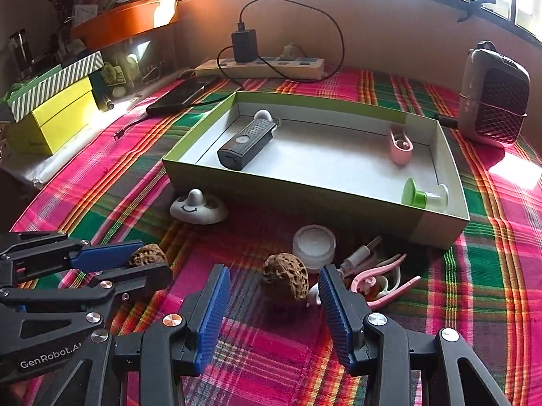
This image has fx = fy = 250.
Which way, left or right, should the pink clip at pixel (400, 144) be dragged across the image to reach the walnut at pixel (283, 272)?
left
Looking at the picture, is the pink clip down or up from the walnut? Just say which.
up
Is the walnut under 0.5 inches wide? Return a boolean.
false
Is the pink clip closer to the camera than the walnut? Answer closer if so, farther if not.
farther
